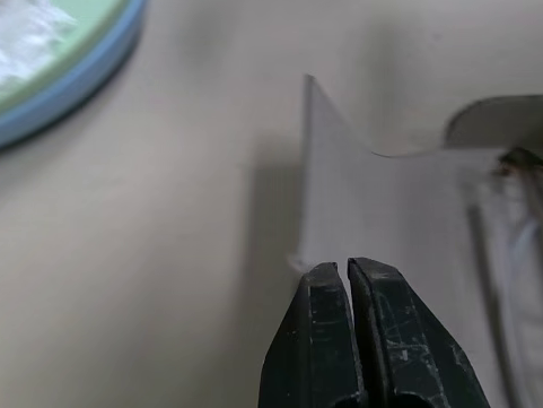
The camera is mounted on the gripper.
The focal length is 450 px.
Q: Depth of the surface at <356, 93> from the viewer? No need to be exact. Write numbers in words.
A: Seven inches.
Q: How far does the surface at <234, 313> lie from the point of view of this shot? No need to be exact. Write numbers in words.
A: Six inches.
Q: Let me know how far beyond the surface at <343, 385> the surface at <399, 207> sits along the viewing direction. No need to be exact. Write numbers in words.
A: Three inches.
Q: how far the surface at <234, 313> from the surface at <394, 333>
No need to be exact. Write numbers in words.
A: Four inches.
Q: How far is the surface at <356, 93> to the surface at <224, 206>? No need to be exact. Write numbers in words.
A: Three inches.
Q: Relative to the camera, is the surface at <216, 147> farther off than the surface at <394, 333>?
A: Yes.
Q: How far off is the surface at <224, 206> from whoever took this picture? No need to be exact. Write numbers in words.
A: Seven inches.
